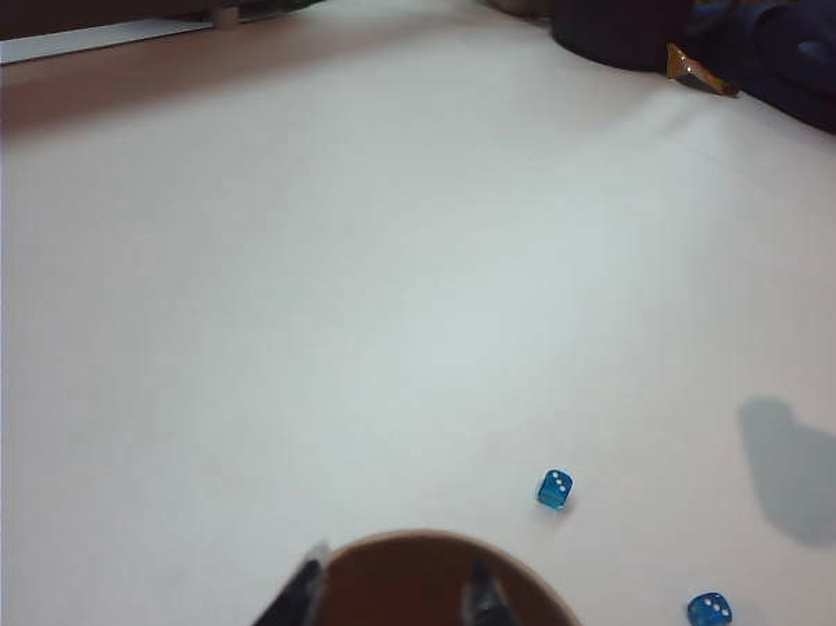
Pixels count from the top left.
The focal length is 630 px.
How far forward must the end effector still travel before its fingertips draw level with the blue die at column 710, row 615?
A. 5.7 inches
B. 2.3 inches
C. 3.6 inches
C

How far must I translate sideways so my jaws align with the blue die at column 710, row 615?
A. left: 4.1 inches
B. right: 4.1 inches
B

